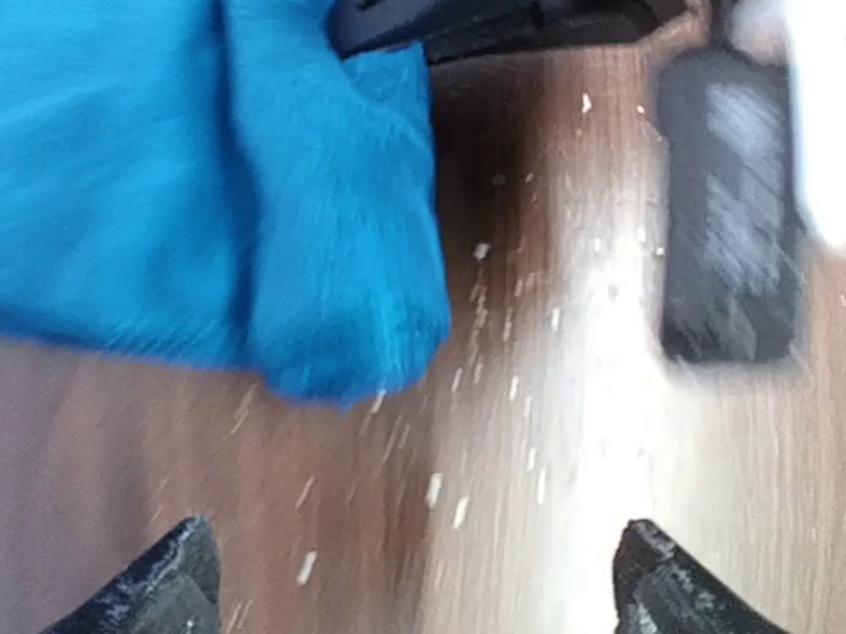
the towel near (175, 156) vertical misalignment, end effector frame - Up 4.8 centimeters.
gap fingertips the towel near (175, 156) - 13.0 centimeters.
